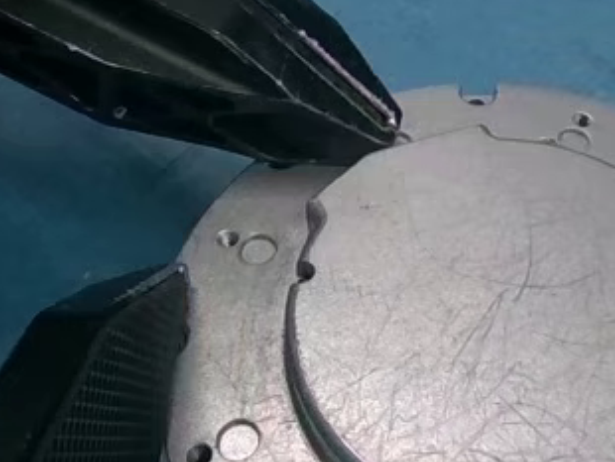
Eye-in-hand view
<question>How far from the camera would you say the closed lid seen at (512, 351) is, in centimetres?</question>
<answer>~9 cm</answer>
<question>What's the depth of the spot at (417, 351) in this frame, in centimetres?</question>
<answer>~9 cm</answer>
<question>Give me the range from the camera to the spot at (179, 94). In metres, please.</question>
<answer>~0.11 m</answer>
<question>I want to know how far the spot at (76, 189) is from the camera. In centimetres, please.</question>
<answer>~16 cm</answer>
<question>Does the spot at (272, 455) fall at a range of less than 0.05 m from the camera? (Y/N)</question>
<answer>N</answer>
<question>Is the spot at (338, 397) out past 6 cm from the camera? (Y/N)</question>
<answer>Y</answer>
